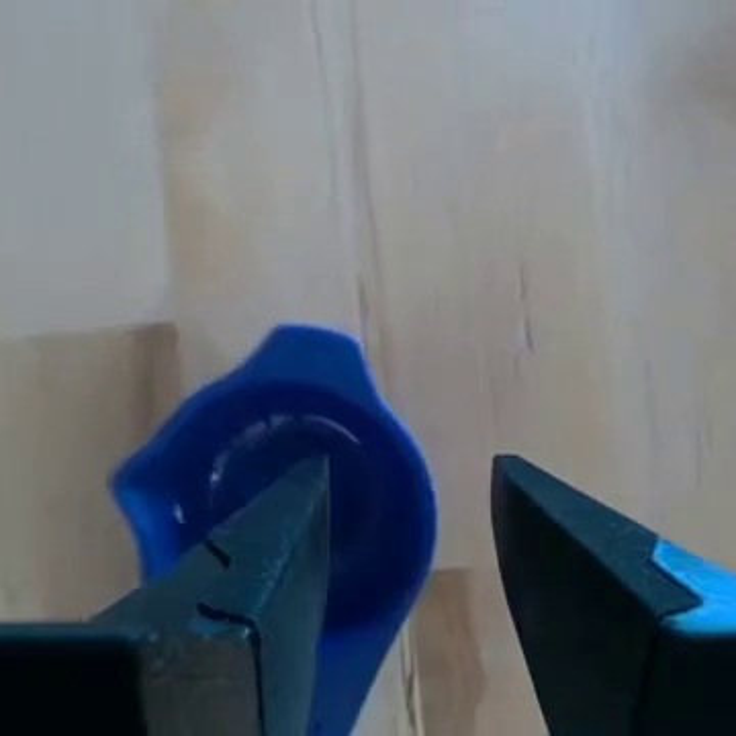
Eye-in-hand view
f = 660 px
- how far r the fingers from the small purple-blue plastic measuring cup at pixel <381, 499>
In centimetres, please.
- 1.3 cm
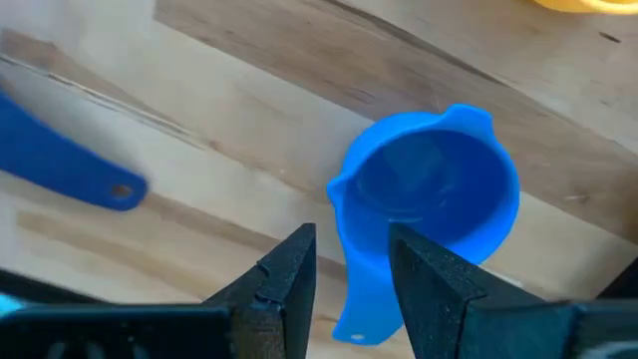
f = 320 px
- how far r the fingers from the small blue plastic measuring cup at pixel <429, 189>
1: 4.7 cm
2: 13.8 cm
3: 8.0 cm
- 3: 8.0 cm
